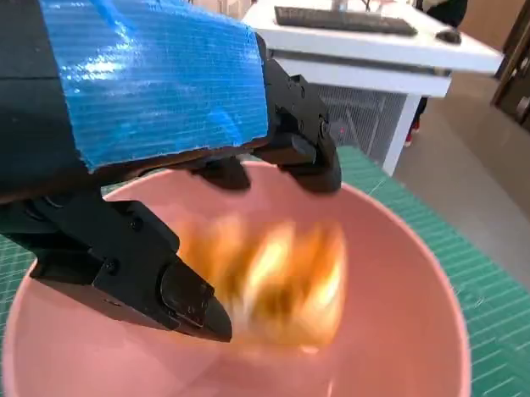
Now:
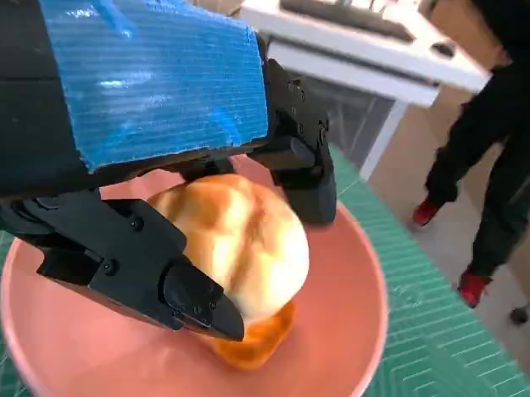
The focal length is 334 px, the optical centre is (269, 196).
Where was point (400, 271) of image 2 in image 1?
[451, 268]
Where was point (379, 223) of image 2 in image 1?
[418, 219]
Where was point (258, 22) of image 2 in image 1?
hidden
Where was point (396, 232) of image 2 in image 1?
[438, 227]
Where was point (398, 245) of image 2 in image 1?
[444, 241]
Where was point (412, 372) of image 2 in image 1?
[493, 383]
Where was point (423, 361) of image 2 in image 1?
[502, 368]
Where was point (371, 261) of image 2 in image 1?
[427, 258]
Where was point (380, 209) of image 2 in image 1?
[416, 205]
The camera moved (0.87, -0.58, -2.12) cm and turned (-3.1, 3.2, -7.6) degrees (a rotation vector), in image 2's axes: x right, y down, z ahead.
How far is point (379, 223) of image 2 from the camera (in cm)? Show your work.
Match in image 1: (418, 219)
Lens distortion: small
Corrected for the turn = (418, 219) rotated by (3.1, -3.2, 7.6) degrees = (393, 218)
Disparity in x = 393 - 379 = 14 px
Pixels from centre = 393 - 269 = 124 px
Depth = (focal length × move right - pixels from centre × move ahead) / disparity = (334 × 0.87 - 124 × (-2.12)) / 14 = (290.58 - (-262.88)) / 14 = 553.46 / 14 = 39.5 cm
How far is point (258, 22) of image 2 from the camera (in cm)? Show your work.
Match in image 1: hidden, so can't triangulate
Depth by eye ≈ 89.4 cm
